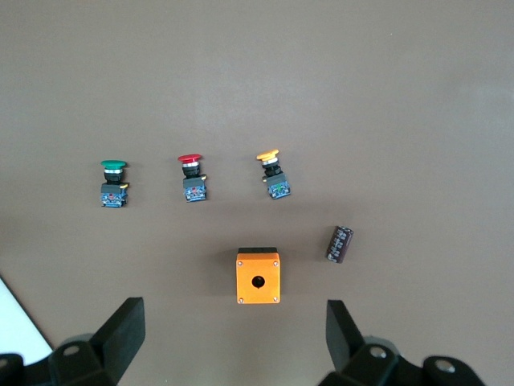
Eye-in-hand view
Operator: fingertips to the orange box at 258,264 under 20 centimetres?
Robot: no
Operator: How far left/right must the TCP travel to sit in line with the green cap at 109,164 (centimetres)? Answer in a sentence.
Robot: Lining my fingers up with the green cap at 109,164 takes a sideways move of 23.5 centimetres left.
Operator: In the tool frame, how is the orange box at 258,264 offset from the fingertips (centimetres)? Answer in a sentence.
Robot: The TCP reaches the orange box at 258,264 after a tool-frame translation of 1.3 centimetres right, 9.7 centimetres down and 34.0 centimetres forward.
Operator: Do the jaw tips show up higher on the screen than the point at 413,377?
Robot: Yes.
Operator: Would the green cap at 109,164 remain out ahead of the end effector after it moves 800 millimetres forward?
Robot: no
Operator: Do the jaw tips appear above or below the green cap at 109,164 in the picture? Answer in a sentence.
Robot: In the picture, the jaw tips are below the green cap at 109,164.
